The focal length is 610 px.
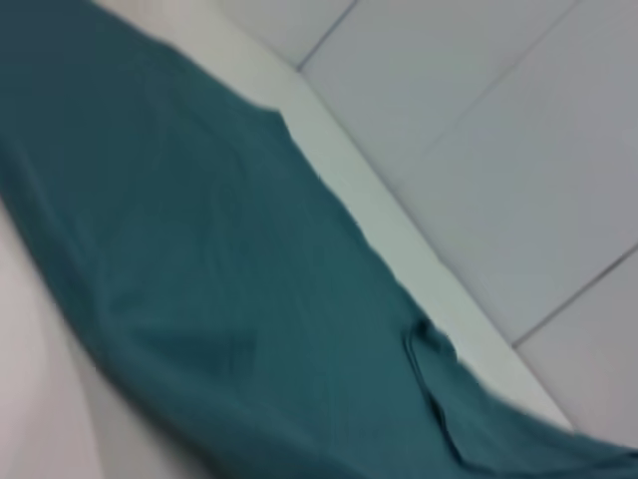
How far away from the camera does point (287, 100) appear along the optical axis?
1054mm

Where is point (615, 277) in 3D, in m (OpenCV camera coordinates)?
(0.448, 0.051, 0.907)

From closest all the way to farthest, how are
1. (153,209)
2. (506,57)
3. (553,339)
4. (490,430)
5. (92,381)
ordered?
1. (92,381)
2. (153,209)
3. (490,430)
4. (553,339)
5. (506,57)

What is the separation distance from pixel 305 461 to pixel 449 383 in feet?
0.986

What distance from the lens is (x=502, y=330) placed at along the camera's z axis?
987mm

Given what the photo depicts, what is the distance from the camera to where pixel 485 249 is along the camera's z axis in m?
1.035

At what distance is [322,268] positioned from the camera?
57.5cm

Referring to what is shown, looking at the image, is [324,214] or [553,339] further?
[553,339]

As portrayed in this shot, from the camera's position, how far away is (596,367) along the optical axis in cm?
89.7

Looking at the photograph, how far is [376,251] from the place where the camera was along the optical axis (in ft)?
2.483

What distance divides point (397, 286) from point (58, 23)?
0.435m

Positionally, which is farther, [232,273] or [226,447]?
[232,273]

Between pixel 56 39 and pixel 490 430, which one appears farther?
pixel 490 430

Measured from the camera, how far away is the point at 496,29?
111.5cm

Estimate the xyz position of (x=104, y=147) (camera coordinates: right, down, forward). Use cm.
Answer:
(-14.6, -6.8, 42.8)

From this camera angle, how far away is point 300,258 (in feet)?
1.814

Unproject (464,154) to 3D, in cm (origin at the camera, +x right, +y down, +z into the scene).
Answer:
(27.3, -16.1, 109.9)

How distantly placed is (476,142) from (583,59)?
0.212 meters

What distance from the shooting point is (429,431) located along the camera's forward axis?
19.28 inches

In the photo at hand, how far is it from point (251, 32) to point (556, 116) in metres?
0.617

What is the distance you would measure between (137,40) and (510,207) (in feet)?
2.158

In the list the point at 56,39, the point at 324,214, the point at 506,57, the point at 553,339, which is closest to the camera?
the point at 56,39

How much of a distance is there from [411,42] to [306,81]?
0.251 metres
